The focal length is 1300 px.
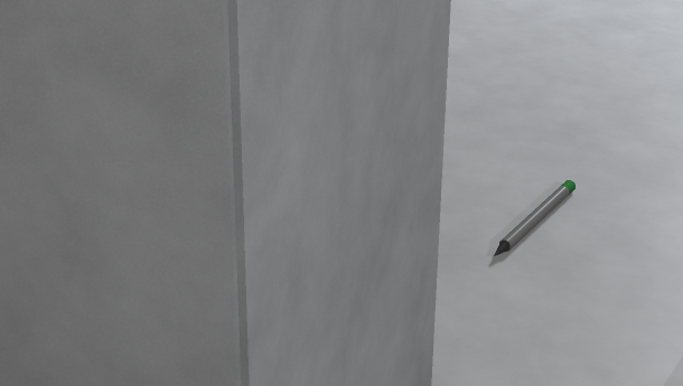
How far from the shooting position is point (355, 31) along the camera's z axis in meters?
0.561

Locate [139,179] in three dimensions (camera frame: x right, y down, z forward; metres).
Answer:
(-0.075, -0.005, 0.482)

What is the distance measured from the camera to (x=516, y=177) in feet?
3.544

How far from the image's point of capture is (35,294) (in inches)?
20.81

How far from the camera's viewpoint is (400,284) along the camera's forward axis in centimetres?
70.9

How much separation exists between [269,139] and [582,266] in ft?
1.695

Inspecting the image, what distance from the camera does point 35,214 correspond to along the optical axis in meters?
0.509

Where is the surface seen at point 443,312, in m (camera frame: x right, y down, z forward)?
(0.071, 0.083, 0.901)

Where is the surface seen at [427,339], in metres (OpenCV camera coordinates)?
(0.052, 0.089, 0.794)

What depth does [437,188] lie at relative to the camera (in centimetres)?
75.1

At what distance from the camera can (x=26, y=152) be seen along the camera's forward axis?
49.6 centimetres

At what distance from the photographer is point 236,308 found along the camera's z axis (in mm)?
496

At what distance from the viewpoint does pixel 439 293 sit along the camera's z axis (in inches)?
36.33
